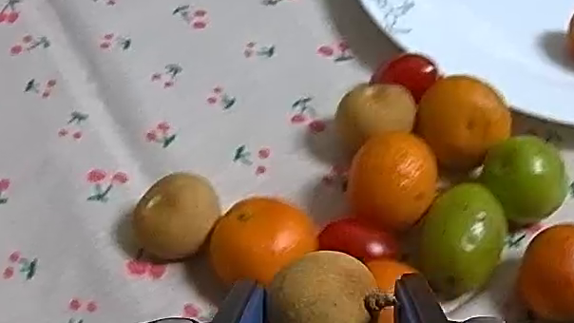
Between the red tomato located at (411, 72) and the orange located at (394, 176), the distance is 2in.
The true width of the orange located at (394, 176) is 1in.
Weighing the orange located at (394, 176) against the red tomato located at (411, 72) for camera distance, the nearer is the orange.
